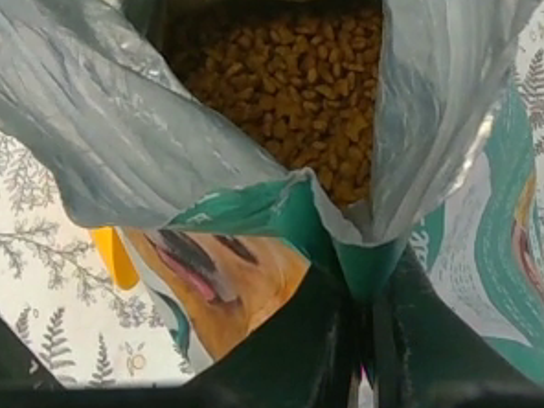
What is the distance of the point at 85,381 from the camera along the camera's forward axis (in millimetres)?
473

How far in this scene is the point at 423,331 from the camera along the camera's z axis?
9.3cm

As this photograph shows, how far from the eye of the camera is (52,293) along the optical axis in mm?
489

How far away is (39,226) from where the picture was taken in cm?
50.0

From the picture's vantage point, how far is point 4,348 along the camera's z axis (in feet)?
1.601

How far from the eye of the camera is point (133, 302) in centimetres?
48.1

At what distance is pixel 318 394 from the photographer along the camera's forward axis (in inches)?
3.04

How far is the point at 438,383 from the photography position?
0.078 m

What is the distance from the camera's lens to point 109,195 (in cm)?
11.9
